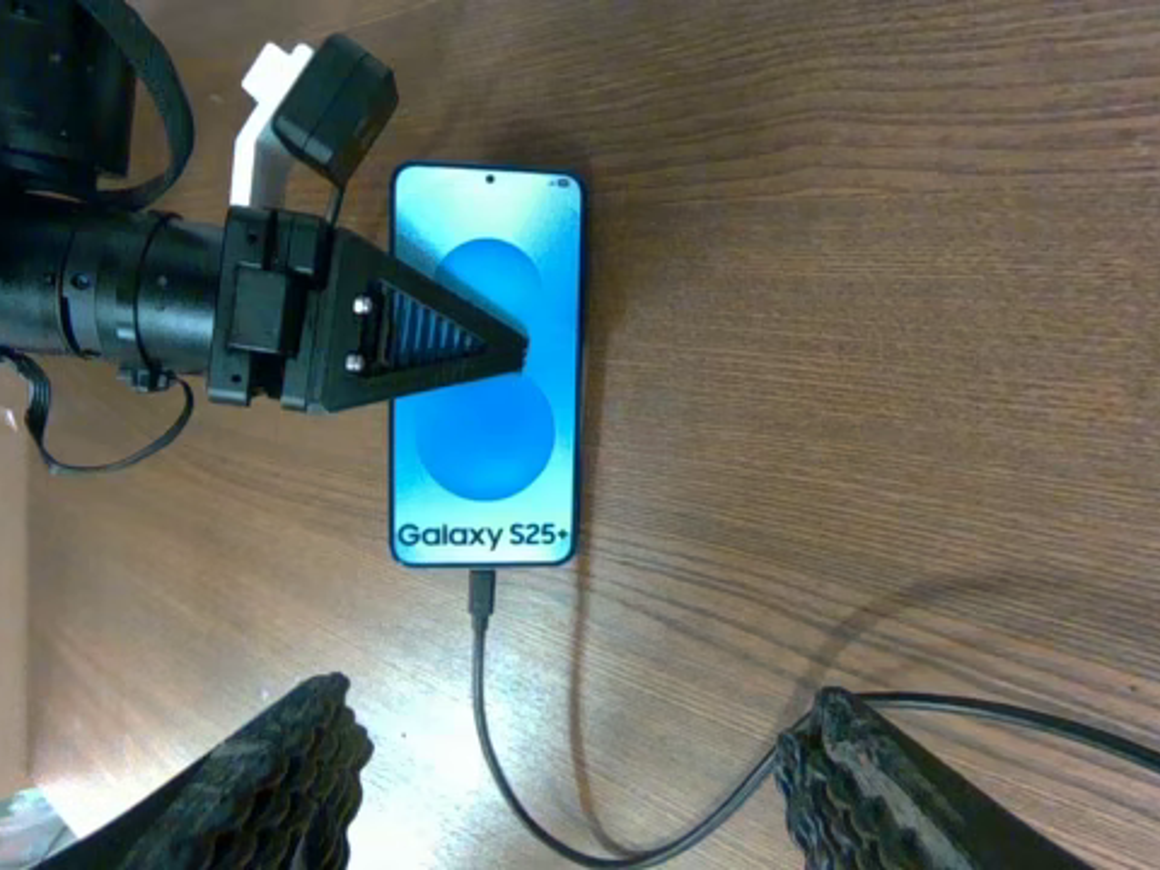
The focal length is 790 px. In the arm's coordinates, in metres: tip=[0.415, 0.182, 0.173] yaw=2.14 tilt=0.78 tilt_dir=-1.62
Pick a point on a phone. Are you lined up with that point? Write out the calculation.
Phone: at (484, 221)
Going straight down, the gripper lands at: (962, 546)
Offset right in the image ~ -0.168 m
Offset up in the image ~ 0.117 m
Image right, in the arm's axes = (cos(yaw), sin(yaw)) = (cos(2.14), sin(2.14)) = (-0.539, 0.842)
Image up, in the arm's axes = (-sin(yaw), cos(yaw)) = (-0.842, -0.539)
Move = offset right * image right + offset up * image up = -0.168 * (-0.539, 0.842) + 0.117 * (-0.842, -0.539) = (-0.008, -0.205) m
Target = tip + move = (0.415, 0.182) + (-0.008, -0.205) = (0.407, -0.023) m
Length of the move = sqrt((-0.008)**2 + (-0.205)**2) = 0.205 m
Lined up (within 0.02 m)? 0.205 >= 0.02, so no
